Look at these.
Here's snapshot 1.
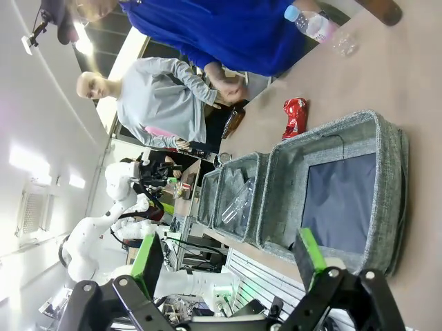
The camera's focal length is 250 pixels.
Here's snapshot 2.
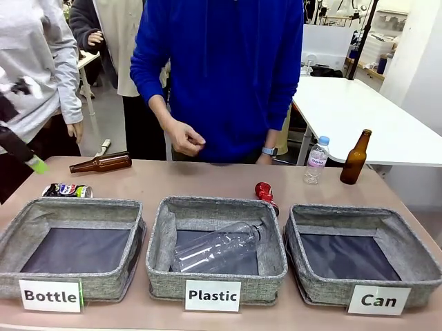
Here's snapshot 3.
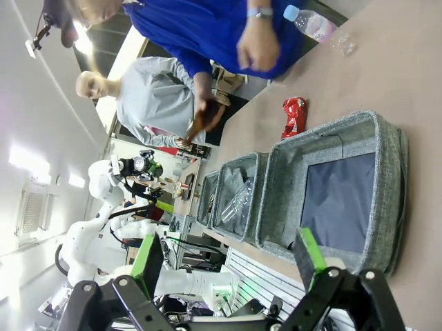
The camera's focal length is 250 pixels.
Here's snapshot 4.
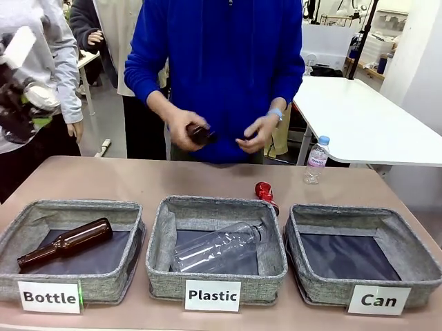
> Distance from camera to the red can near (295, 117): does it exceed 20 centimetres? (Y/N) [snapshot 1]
Y
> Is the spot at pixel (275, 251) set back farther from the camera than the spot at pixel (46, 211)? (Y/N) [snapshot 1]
N
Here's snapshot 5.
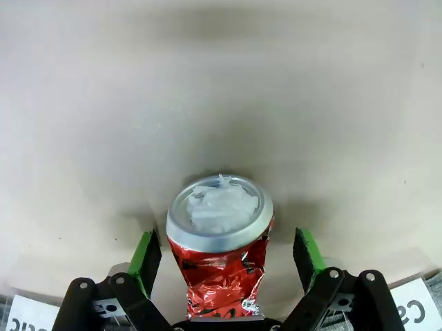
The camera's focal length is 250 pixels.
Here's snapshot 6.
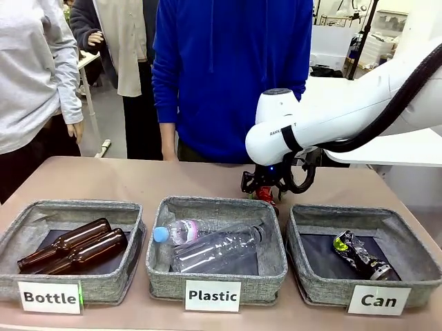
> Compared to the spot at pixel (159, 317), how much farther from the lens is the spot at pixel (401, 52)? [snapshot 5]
3.9 centimetres
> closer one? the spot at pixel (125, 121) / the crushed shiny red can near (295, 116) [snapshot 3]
the crushed shiny red can near (295, 116)
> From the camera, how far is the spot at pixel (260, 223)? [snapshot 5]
11.6 centimetres
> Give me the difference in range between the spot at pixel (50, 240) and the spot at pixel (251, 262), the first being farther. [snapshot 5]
2.4 centimetres
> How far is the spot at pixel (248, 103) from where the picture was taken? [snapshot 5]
12.7 centimetres
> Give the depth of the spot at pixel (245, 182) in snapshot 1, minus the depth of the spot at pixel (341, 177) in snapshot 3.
41.4 centimetres
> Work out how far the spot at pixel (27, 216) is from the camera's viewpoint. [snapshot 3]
221.6 centimetres
